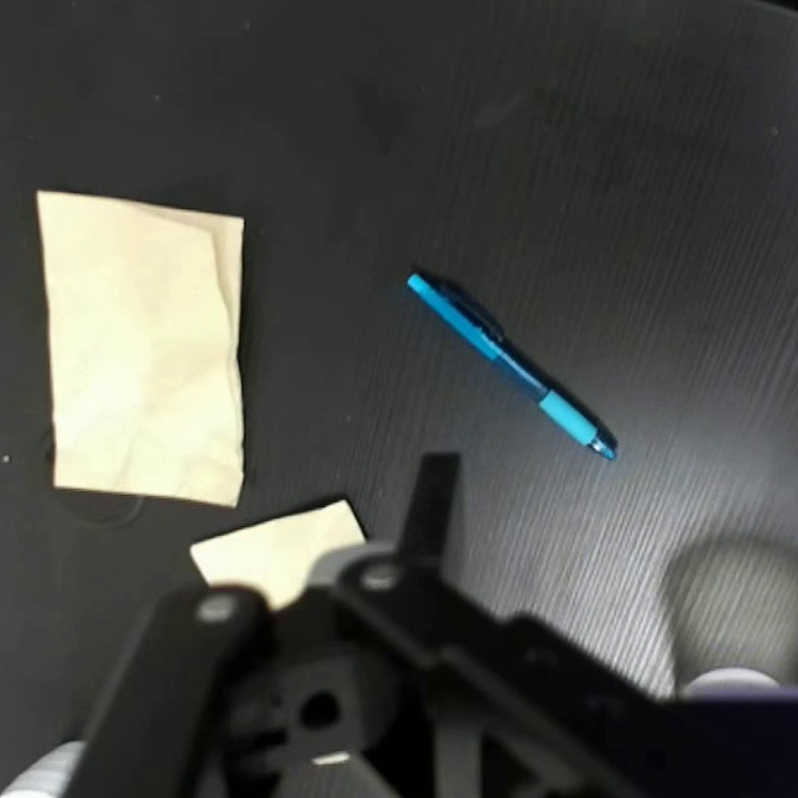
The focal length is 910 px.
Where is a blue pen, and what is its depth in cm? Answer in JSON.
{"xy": [523, 374], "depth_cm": 45.5}
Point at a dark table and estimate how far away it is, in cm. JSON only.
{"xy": [787, 184], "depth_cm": 40.8}
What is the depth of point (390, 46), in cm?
41.1
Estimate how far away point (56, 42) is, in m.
0.435
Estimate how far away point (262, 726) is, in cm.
11.1
